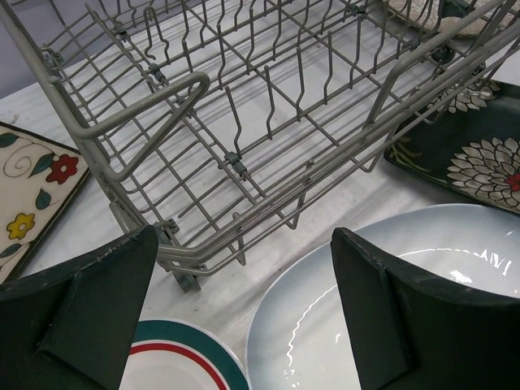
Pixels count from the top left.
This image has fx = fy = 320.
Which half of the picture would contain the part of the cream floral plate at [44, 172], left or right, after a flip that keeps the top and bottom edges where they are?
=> Right.
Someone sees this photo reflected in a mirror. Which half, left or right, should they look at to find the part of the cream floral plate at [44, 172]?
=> Right.
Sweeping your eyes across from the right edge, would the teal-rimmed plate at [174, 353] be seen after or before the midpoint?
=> After.
